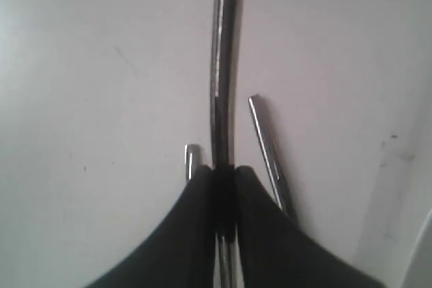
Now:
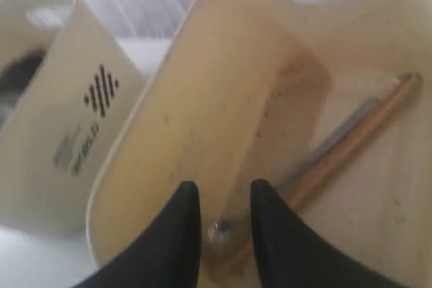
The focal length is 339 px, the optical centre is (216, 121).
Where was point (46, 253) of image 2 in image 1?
out of view
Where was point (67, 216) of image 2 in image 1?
out of view
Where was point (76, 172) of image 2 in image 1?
out of view
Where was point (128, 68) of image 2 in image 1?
out of view
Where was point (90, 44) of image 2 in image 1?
out of view
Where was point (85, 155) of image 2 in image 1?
out of view
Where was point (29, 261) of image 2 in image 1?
out of view
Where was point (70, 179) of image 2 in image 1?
out of view
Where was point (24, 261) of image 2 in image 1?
out of view
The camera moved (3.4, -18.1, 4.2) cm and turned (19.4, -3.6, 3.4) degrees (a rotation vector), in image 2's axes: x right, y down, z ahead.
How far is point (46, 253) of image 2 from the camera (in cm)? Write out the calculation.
Match in image 1: out of view, so can't triangulate
Depth ≈ 35.4 cm
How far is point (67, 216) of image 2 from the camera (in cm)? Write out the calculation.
Match in image 1: out of view, so can't triangulate
Depth ≈ 34.0 cm
